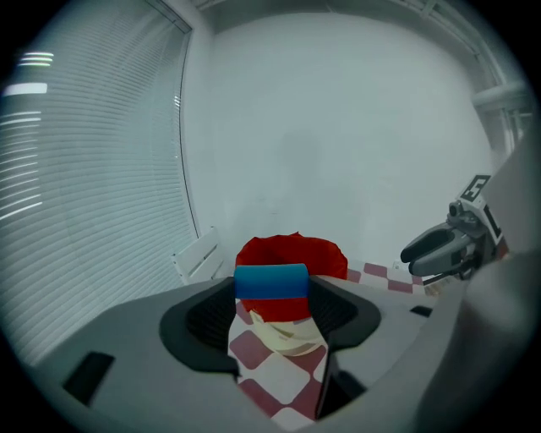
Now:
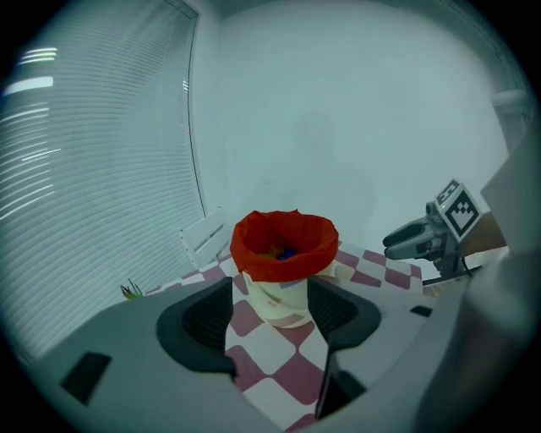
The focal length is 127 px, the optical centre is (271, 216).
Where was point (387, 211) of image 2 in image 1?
[381, 220]
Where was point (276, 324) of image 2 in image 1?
[286, 353]
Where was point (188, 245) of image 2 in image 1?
[181, 270]
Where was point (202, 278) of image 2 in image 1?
hidden
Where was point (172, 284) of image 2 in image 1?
hidden
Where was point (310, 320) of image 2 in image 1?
[320, 345]
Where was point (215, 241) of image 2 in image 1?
[209, 263]
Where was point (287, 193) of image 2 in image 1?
[282, 210]
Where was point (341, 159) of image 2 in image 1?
[333, 173]
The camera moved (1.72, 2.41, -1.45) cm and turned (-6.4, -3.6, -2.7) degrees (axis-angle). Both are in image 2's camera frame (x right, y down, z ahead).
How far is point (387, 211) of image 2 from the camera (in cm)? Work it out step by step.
Same point in image 1: (381, 220)
Lens distortion: too large to triangulate
Depth ≈ 66.0 cm
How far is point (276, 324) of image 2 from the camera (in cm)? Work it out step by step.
Same point in image 1: (286, 353)
Lens distortion: too large to triangulate
Depth ≈ 21.2 cm
